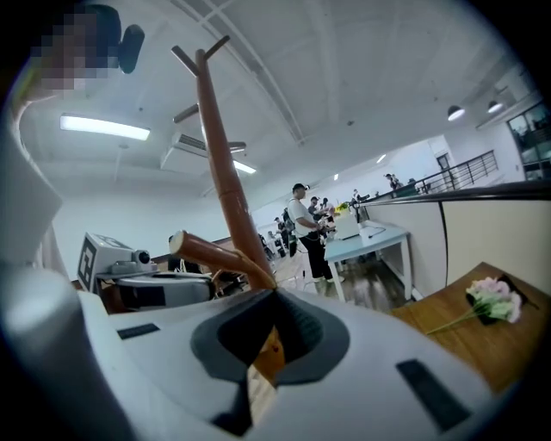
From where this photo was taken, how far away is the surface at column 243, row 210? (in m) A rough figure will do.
Around 0.15 meters
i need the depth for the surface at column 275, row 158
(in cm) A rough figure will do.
Around 419 centimeters
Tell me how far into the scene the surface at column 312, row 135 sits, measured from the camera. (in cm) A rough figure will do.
Around 343 centimeters
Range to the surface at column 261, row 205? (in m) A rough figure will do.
Around 4.81 meters
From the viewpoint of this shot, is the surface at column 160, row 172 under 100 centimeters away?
No
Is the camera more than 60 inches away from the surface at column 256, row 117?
Yes
